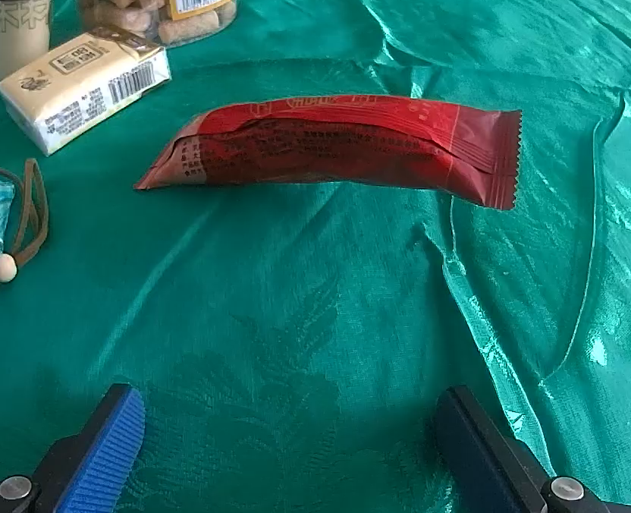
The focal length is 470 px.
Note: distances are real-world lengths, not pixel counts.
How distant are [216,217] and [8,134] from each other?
0.13 meters

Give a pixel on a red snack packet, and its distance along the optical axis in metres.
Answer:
(337,144), 0.132 metres

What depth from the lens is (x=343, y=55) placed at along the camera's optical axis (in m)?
0.23

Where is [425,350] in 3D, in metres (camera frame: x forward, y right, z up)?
(0.125, 0.031, -0.026)

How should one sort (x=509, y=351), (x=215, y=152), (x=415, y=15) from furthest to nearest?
(x=415, y=15), (x=215, y=152), (x=509, y=351)

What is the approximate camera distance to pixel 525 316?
0.13m

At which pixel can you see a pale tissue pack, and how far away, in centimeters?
(86, 86), 17.6 centimeters

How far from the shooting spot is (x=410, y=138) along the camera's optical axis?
125 mm

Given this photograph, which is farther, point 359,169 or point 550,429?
point 359,169

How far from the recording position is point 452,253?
0.15 meters

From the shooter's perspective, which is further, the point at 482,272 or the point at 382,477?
the point at 482,272

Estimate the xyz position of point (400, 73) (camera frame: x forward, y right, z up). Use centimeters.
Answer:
(22.3, 4.4, 9.2)

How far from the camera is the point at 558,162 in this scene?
0.18 m

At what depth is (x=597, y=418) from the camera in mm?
112

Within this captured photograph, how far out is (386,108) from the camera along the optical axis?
12.9 cm

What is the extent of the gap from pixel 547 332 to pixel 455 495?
5.9 cm

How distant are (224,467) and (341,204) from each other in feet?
0.31

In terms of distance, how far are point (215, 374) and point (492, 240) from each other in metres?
0.10

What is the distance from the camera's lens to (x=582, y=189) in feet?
0.57
